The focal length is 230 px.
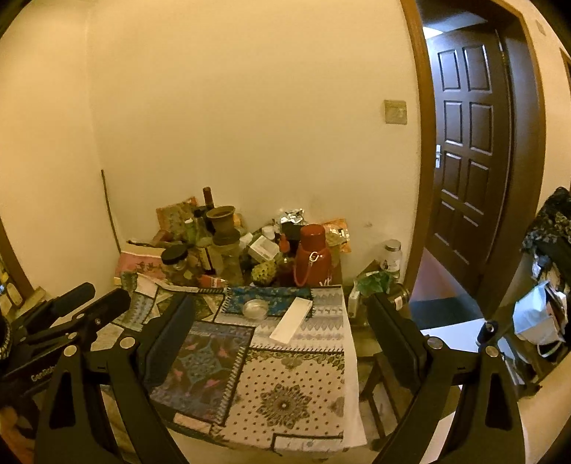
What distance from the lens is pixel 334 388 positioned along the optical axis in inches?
14.18

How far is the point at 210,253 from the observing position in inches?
26.05

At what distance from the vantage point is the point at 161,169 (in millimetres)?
832

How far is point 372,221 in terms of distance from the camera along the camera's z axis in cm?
85.3

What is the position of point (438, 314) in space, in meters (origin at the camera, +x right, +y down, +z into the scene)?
(1.003, 0.535, 1.164)

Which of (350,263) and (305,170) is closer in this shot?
(305,170)

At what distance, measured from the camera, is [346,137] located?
72.0cm

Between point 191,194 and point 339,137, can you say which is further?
point 191,194

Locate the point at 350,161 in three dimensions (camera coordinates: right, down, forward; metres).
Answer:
(0.231, -0.251, 0.759)

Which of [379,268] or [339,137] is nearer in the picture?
[339,137]

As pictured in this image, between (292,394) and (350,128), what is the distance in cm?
78.6

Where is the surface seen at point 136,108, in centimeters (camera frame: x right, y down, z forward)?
(-63.2, -53.0, 70.4)

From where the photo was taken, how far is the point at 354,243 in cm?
90.4

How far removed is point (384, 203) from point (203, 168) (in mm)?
715

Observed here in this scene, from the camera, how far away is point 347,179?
791mm

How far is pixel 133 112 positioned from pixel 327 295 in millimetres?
1038

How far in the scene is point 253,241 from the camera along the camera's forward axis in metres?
0.744

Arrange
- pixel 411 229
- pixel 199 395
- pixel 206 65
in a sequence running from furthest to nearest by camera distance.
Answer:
pixel 411 229 → pixel 206 65 → pixel 199 395

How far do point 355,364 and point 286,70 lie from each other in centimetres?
86.7

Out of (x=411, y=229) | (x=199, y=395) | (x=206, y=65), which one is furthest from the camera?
(x=411, y=229)

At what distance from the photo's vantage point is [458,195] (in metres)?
1.315

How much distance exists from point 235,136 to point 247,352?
694 millimetres

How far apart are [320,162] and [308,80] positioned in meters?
0.299
